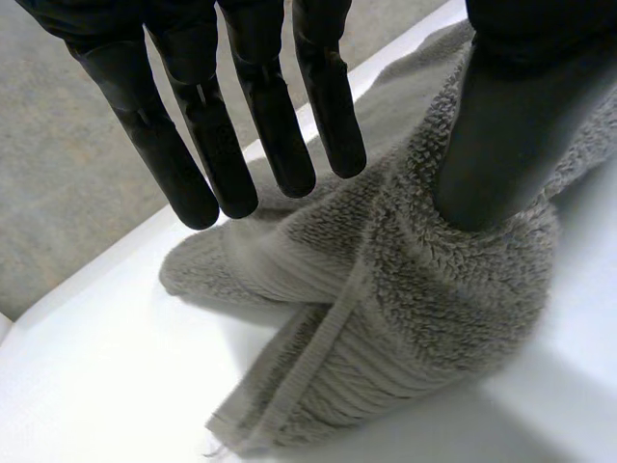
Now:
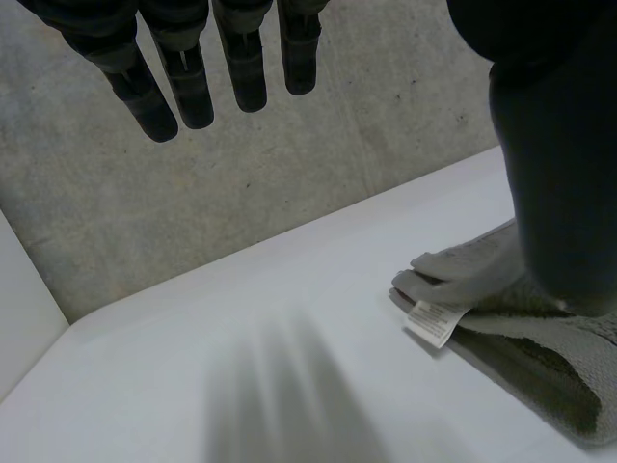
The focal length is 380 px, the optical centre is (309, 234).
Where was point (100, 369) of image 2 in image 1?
[49, 346]
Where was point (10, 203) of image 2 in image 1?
out of view
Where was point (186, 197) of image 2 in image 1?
[93, 168]
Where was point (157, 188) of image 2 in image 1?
[58, 166]
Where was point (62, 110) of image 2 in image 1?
out of view
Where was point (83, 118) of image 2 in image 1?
out of view
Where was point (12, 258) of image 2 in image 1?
out of view
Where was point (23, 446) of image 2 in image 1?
out of view
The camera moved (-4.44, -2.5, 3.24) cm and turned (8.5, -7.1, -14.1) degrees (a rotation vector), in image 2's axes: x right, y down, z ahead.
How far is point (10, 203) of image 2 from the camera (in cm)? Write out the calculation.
In image 1: out of view, so can't triangulate
Depth ≈ 57.4 cm
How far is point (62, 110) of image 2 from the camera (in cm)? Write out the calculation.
In image 1: out of view, so can't triangulate
Depth ≈ 56.4 cm
